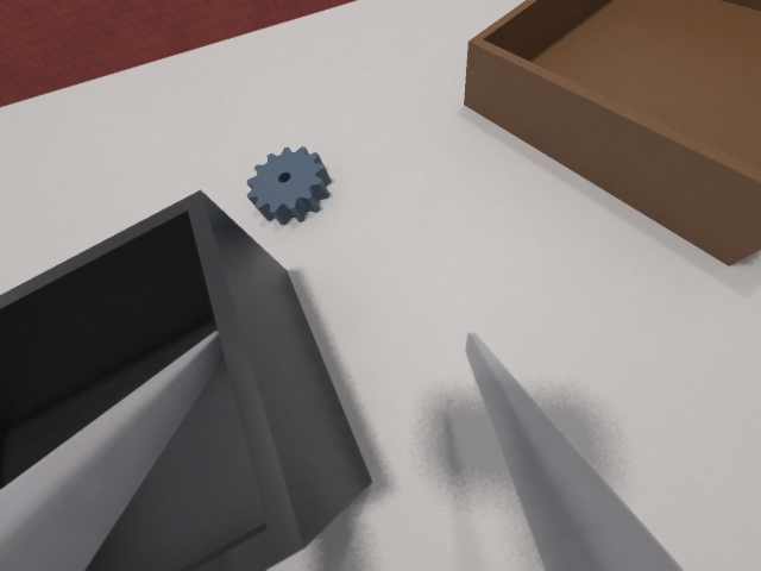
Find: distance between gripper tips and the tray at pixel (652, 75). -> Approximately 0.233m.
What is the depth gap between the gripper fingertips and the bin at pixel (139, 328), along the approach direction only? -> Approximately 0.047m.
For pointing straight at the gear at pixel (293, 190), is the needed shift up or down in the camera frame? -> Up.
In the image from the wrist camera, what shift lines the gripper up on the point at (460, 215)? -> Right by 0.054m, up by 0.019m.
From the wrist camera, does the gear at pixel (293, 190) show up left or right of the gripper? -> Left.
